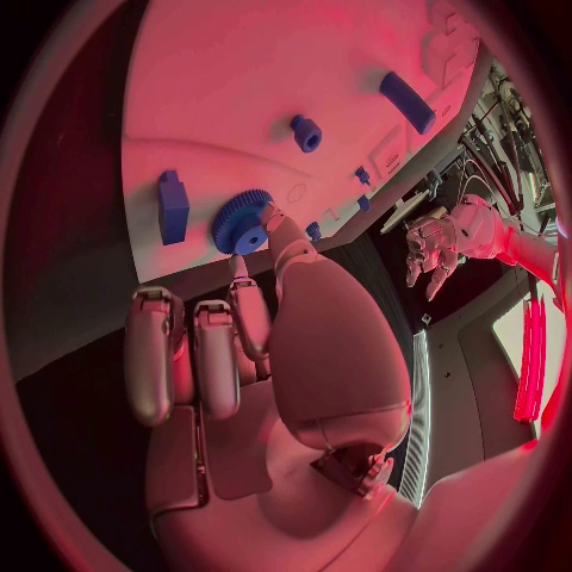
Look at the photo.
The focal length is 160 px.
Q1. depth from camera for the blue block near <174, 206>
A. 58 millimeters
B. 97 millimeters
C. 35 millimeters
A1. A

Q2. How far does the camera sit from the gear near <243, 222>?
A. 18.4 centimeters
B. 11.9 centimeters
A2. B

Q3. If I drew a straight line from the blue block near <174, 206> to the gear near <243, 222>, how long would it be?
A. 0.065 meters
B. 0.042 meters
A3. A

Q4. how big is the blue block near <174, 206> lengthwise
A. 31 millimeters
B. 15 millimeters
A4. A

